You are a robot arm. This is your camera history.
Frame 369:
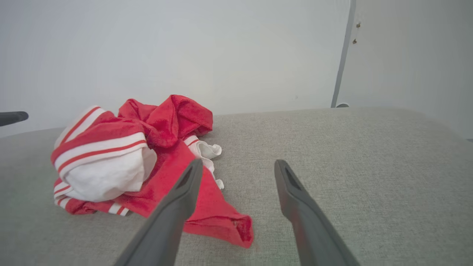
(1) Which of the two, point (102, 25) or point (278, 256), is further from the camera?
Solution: point (102, 25)
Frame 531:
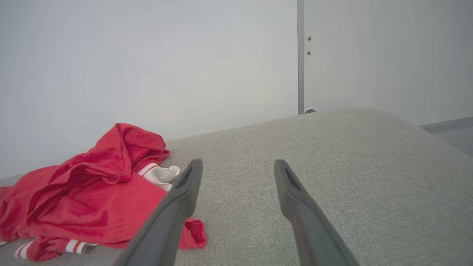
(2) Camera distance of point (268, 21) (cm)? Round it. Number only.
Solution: 44
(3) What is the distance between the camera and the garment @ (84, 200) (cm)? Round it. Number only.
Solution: 21
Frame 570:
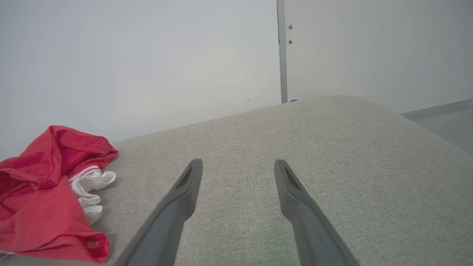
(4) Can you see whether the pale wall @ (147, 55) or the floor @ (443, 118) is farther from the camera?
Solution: floor
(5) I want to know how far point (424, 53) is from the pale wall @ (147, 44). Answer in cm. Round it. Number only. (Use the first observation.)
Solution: 74
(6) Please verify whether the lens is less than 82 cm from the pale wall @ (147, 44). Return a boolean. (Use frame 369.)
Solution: True
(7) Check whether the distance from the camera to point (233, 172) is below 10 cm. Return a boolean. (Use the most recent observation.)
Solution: False
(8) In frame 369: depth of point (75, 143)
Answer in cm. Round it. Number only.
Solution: 16
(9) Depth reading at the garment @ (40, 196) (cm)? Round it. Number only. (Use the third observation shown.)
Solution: 20
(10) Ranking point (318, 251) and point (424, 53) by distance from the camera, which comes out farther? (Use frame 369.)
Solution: point (424, 53)
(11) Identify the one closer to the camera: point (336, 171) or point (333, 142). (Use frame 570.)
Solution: point (336, 171)
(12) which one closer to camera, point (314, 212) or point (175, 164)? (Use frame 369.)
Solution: point (314, 212)
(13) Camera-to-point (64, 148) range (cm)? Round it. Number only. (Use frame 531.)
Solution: 57
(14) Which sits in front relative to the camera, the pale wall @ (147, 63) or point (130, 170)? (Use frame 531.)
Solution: point (130, 170)
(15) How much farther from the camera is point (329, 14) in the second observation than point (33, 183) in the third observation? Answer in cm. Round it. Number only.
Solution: 28
